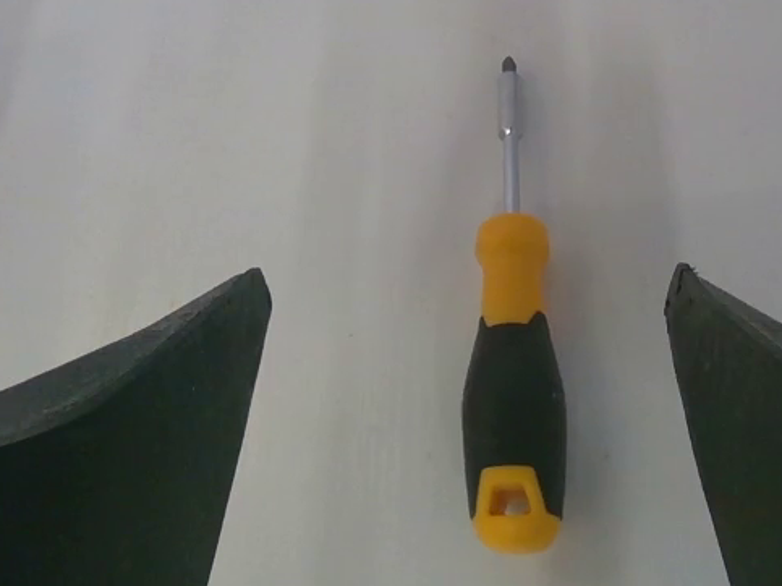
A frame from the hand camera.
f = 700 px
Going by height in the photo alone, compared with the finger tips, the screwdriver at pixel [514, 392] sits lower.
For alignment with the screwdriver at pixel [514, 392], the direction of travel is right.
